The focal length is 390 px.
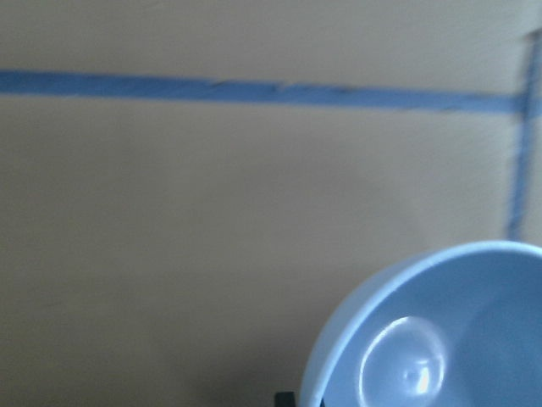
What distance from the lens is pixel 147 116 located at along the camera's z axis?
174 mm

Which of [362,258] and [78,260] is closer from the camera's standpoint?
[78,260]

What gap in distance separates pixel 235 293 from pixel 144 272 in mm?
43

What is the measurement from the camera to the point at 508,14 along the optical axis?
0.199m

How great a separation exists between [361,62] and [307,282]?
0.358 ft

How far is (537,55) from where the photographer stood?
0.204 m

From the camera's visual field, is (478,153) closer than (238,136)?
No

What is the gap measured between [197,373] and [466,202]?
159mm

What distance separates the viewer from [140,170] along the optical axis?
175 millimetres

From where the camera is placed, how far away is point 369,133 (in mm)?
191

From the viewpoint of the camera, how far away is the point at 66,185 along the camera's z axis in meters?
0.171

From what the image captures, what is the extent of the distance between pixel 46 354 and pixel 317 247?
0.434ft

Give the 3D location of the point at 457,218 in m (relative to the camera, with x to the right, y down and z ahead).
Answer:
(0.096, 0.006, 0.204)

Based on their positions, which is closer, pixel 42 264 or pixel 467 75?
pixel 42 264

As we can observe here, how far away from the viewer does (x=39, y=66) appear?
16.6 centimetres

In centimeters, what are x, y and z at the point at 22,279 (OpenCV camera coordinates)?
(-10.8, 3.2, 17.1)

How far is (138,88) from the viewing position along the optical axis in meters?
0.173

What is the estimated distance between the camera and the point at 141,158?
175 mm

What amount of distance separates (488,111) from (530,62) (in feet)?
0.116

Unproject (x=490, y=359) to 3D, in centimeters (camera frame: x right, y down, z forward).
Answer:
(10.5, 7.4, 18.7)

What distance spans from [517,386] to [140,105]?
215 millimetres
